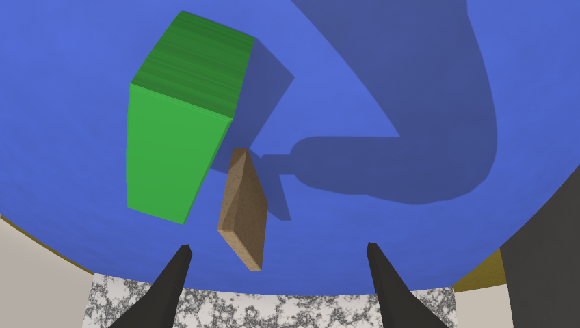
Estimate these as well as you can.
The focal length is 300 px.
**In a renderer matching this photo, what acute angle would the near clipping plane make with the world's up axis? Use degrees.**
36 deg

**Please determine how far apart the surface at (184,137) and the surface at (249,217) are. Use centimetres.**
11.7 centimeters

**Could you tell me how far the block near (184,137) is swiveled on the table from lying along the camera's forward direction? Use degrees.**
24 deg

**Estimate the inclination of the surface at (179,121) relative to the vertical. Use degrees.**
90 deg

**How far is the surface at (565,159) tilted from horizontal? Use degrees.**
0 deg

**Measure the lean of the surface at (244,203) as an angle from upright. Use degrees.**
0 deg

